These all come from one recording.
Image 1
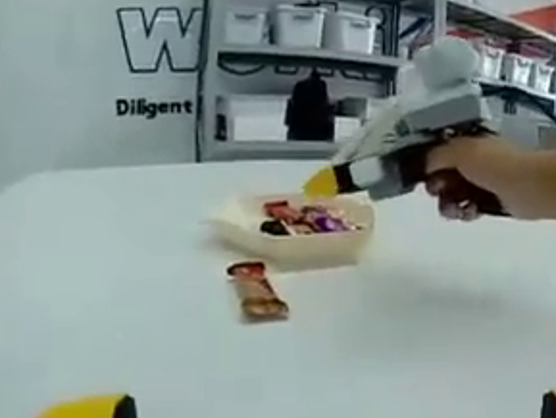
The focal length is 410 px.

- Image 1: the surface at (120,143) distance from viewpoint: 251.2 centimeters
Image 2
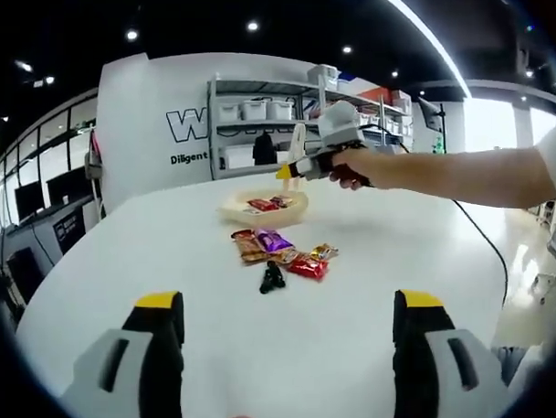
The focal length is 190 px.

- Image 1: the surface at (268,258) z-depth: 43.3 centimeters
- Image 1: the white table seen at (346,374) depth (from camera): 23.9 centimeters
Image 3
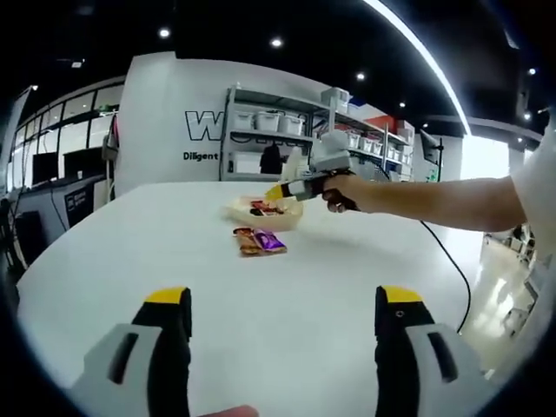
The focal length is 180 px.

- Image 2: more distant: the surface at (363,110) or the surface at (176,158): the surface at (363,110)
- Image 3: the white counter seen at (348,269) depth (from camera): 26.1 centimeters
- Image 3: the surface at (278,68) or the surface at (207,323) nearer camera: the surface at (207,323)
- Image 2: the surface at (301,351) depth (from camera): 12.2 centimeters
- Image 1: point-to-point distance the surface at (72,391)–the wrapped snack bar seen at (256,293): 16.6 centimeters
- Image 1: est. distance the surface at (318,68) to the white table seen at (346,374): 278.9 centimeters
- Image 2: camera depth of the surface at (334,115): 28.2 centimeters
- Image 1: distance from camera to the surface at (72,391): 20.9 centimeters
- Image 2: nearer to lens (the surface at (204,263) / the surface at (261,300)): the surface at (261,300)
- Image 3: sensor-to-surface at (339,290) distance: 21.3 centimeters
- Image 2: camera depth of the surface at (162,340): 5.6 centimeters
